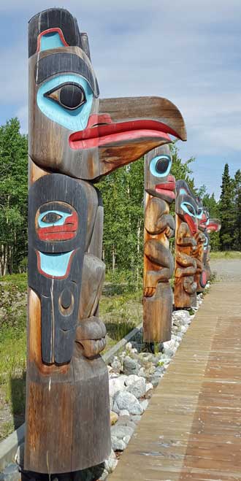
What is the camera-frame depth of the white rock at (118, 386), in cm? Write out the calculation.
Edges: (112, 377), (112, 397)
True size across the view ≈ 22.3 cm
Size in the image = 397 - 377 = 20 px
Focal length ≈ 480 px
Depth = focal length * true size / size in the image = 480 * 22.3 / 20 = 535.2 cm
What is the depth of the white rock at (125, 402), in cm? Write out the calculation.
Edges: (111, 408), (143, 408)
True size across the view ≈ 30.1 cm
Size in the image = 143 - 111 = 32 px
Depth = focal length * true size / size in the image = 480 * 30.1 / 32 = 451.5 cm
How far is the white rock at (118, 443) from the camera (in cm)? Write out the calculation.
Edges: (117, 436), (117, 451)
True size across the view ≈ 12.0 cm
Size in the image = 451 - 436 = 15 px
Depth = focal length * true size / size in the image = 480 * 12.0 / 15 = 384.0 cm
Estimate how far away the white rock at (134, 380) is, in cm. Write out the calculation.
Edges: (125, 385), (143, 378)
True size across the view ≈ 21.7 cm
Size in the image = sqrt((143 - 125)^2 + (385 - 378)^2) = 19 px
Depth = focal length * true size / size in the image = 480 * 21.7 / 19 = 548.2 cm
